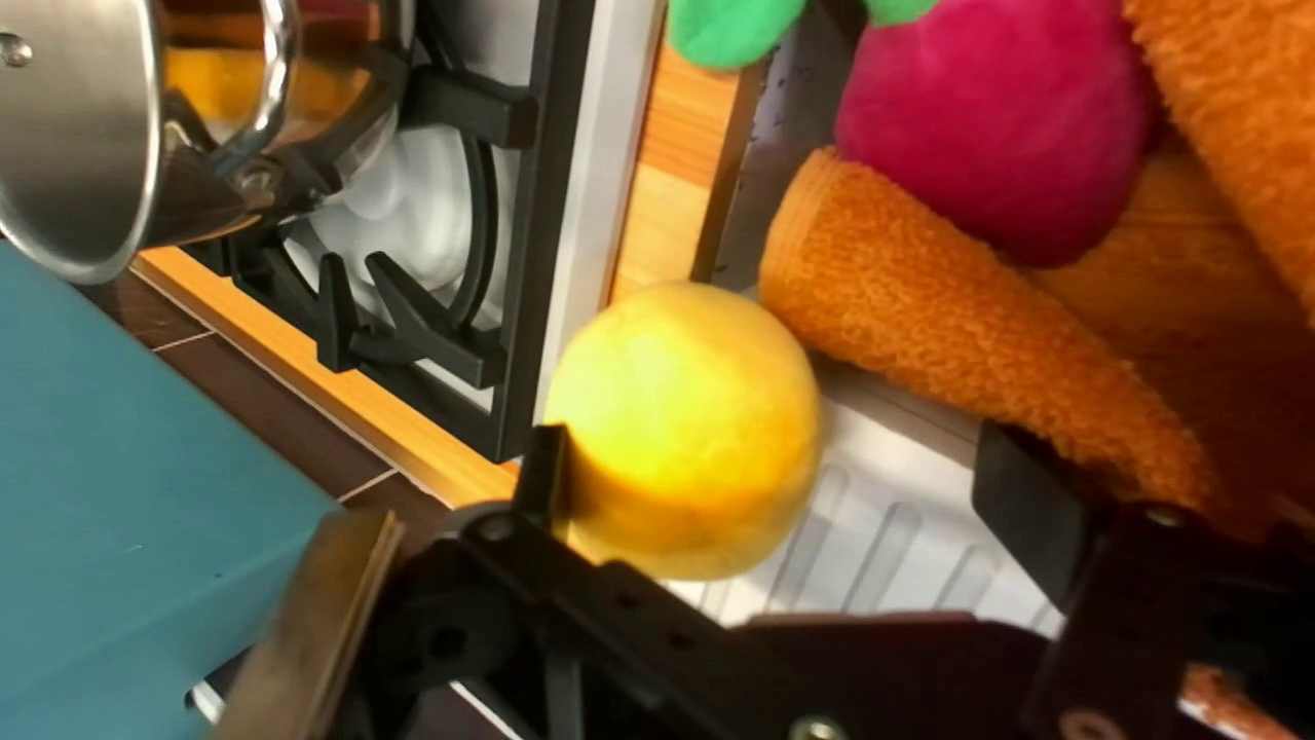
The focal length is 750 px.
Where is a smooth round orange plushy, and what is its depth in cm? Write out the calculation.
Pixel: (688, 431)
Opposite edges: (549, 397), (818, 467)
Apparent size = sqrt((818 - 549)**2 + (467 - 397)**2) = 278 px
True size ~ 5.6 cm
Distance from the camera = focal length * true size / apparent size = 750 * 5.6 / 278 = 15.1 cm
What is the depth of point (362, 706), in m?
0.084
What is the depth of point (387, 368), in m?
0.230
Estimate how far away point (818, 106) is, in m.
0.166
